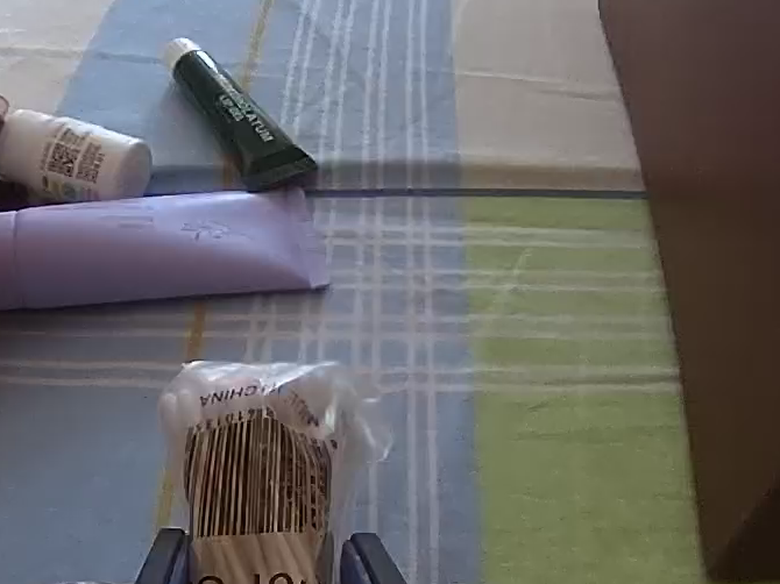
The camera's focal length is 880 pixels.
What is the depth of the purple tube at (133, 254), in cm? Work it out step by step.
Physical span ≈ 2.9 cm
Edge pixels: (130, 199), (137, 299)
Apparent span = sqrt((137 - 130)^2 + (299 - 199)^2) = 100 px
Depth = focal length * physical span / apparent span = 880 * 2.9 / 100 = 25.5 cm
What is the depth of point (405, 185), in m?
0.262
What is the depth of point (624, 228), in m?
0.245
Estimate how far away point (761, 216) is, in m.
0.150
